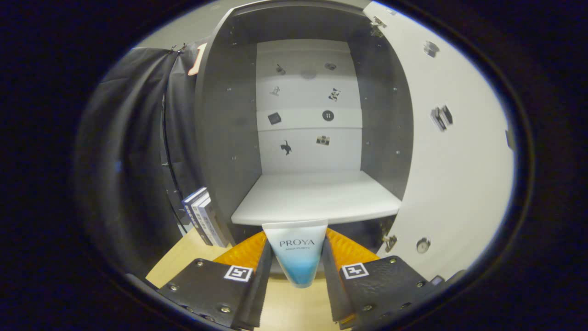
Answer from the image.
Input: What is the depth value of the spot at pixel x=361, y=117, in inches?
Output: 17.5
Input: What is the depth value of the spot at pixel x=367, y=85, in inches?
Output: 13.6
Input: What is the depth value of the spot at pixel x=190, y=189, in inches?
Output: 23.2
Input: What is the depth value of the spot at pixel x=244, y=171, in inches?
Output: 13.3
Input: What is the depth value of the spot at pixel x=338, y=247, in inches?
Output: 3.9
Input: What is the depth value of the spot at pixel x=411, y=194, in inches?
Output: 8.6
